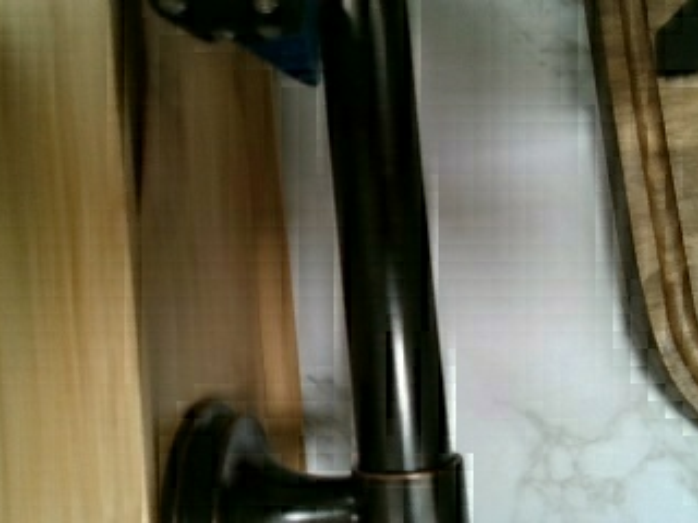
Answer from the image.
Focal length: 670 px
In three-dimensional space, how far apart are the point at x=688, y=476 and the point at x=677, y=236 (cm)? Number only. 8.0
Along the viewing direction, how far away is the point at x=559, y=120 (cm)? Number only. 23.2
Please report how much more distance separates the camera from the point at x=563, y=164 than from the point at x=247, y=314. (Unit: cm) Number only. 3.3
